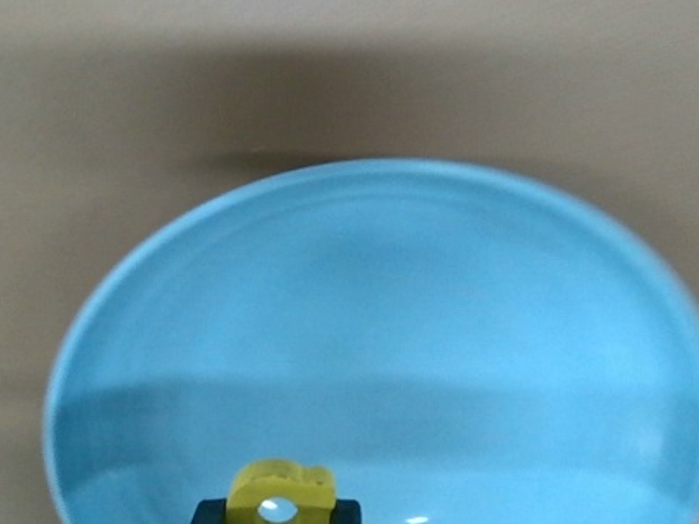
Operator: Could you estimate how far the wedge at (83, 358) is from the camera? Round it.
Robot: no wedge in this image
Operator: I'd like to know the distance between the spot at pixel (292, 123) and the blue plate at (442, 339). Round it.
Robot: 8 cm
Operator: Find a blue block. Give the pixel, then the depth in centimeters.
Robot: not in this picture
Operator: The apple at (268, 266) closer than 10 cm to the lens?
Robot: not in view
